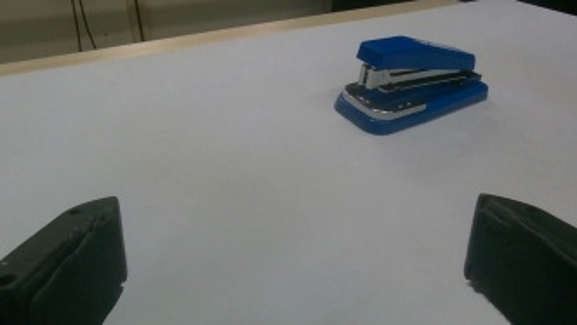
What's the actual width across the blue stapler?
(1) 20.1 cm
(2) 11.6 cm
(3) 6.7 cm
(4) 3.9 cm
(3) 6.7 cm

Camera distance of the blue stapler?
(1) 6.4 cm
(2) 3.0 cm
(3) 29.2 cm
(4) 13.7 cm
(3) 29.2 cm

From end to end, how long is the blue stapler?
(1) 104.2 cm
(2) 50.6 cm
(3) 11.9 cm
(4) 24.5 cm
(3) 11.9 cm

